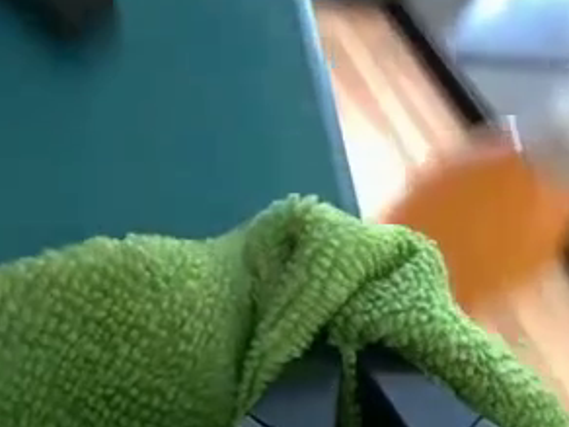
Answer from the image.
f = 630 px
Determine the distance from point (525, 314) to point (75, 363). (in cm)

46

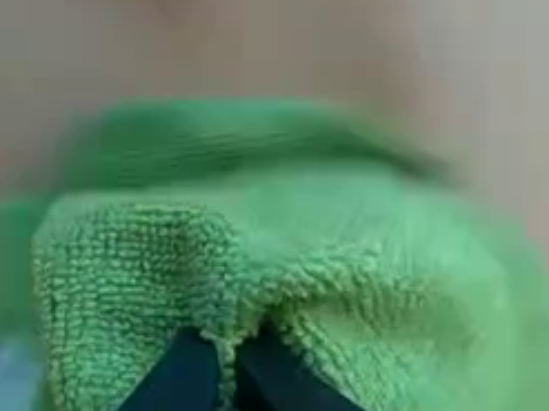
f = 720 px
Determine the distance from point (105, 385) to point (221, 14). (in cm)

14

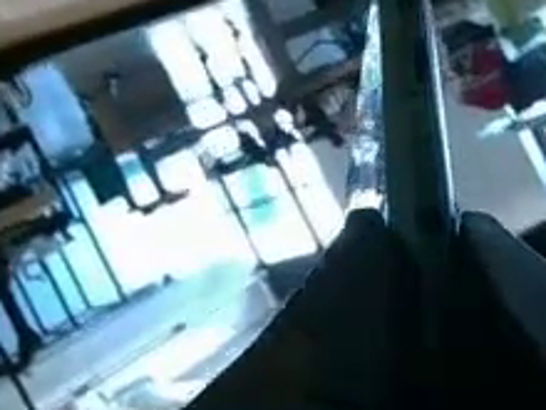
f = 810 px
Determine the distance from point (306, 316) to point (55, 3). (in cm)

55

